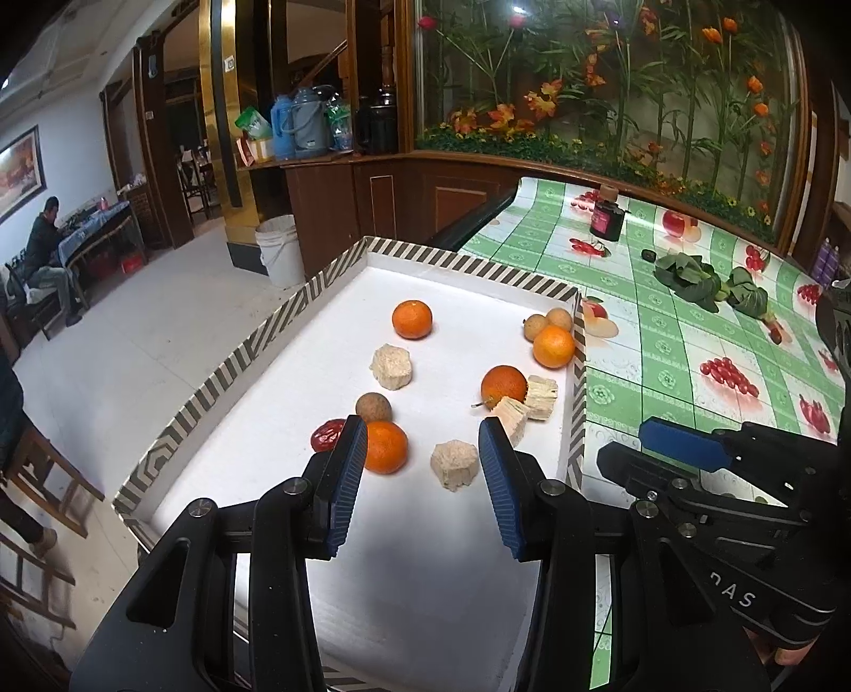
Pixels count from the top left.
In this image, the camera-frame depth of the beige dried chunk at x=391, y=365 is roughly 22.5 centimeters.
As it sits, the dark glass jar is 8.4 centimeters tall.
